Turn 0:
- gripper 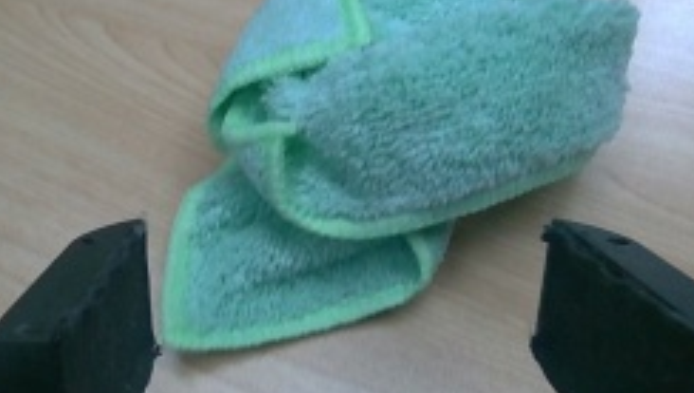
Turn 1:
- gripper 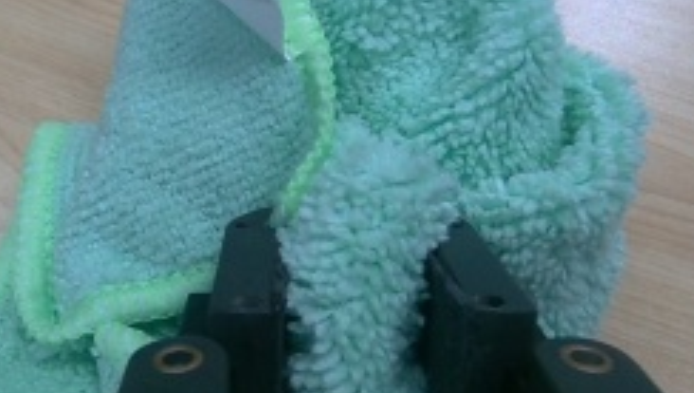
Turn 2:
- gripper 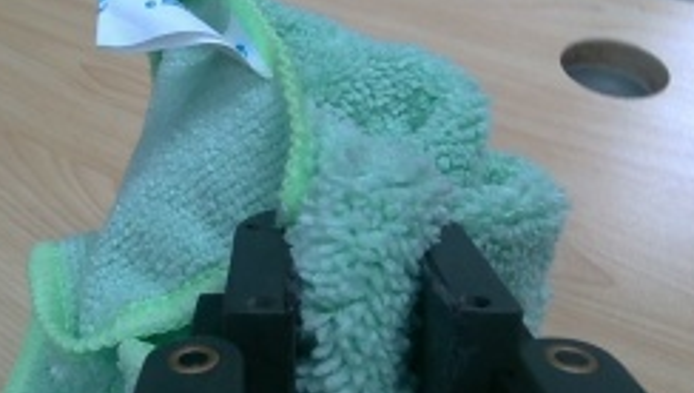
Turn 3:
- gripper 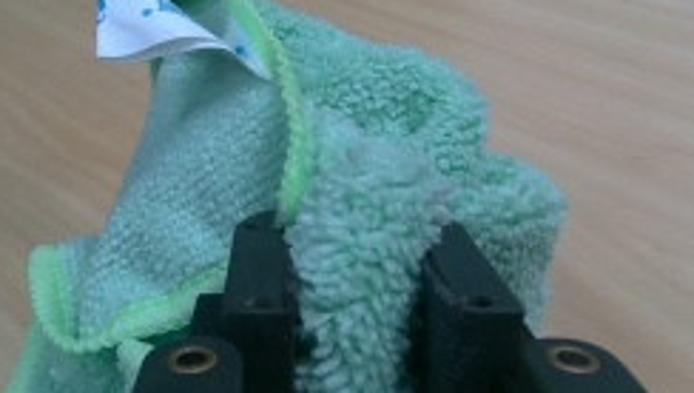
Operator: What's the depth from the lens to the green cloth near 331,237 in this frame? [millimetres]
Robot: 88
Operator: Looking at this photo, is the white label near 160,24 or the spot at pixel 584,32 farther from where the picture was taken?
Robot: spot at pixel 584,32
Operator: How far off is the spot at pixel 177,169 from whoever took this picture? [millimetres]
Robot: 110
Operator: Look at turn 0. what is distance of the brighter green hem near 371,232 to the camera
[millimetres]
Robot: 160
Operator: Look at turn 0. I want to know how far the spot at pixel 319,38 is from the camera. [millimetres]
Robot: 173
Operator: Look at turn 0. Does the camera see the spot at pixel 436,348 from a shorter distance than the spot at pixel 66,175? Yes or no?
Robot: yes
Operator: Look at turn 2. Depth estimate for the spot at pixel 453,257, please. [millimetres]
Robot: 87
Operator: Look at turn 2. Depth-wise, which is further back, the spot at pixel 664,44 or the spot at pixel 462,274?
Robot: spot at pixel 664,44
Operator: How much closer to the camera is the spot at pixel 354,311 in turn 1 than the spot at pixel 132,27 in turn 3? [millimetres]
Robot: 27
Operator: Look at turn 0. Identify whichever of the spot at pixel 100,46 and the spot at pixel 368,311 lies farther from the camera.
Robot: spot at pixel 100,46
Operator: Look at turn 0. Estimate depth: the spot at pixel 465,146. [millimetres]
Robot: 156
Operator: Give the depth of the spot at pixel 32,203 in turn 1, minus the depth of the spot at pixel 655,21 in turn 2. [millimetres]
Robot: -232
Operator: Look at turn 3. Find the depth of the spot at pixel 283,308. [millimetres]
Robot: 73
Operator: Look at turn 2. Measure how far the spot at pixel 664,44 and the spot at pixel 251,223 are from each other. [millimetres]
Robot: 304
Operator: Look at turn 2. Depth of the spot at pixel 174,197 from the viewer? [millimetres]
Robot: 107
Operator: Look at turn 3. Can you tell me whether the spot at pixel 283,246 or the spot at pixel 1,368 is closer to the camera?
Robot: spot at pixel 283,246
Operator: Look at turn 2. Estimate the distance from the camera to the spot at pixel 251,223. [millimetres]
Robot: 95
